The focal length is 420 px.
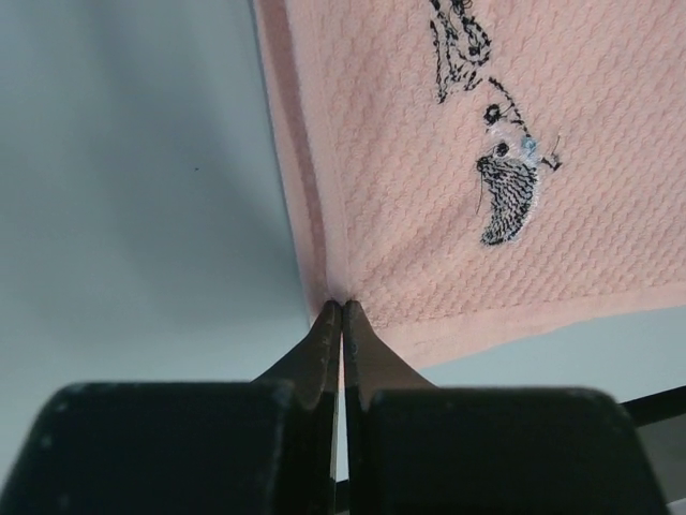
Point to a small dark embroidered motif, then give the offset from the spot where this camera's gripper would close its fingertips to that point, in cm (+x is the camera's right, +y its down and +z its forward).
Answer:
[504, 188], offset (5.6, -4.2, -0.5)

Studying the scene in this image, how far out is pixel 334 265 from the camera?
0.15 m

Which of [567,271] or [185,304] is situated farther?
[567,271]

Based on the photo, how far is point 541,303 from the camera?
0.18 metres

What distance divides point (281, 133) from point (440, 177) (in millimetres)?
54

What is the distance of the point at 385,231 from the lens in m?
0.14

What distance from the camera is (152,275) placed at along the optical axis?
13.1cm

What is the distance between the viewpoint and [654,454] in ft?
0.96

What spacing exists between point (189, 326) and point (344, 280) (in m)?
0.06

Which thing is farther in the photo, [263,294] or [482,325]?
[482,325]

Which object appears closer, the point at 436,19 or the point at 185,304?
the point at 436,19

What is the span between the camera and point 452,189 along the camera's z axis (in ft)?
0.46

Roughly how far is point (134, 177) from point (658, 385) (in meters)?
0.29

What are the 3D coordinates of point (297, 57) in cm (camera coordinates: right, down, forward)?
(-1.3, -5.3, 11.1)

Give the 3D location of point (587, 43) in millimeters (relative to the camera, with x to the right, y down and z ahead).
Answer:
(73, -65, 126)

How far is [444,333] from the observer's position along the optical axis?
6.89 inches

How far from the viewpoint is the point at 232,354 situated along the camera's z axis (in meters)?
0.15
